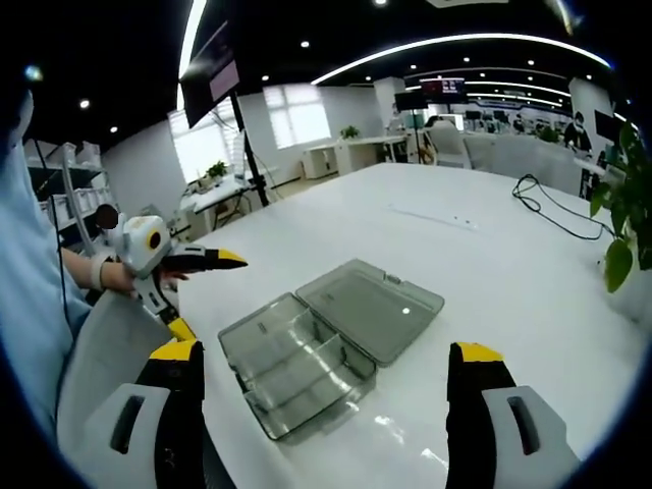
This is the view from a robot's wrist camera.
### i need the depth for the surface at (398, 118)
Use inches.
133.5 in

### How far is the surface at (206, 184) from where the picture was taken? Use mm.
2818 mm

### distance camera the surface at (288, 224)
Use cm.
62.2 cm

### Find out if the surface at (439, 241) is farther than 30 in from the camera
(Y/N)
N

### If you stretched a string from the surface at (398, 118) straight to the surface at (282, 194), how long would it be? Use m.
2.726 m

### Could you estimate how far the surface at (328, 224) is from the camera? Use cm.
55.6 cm

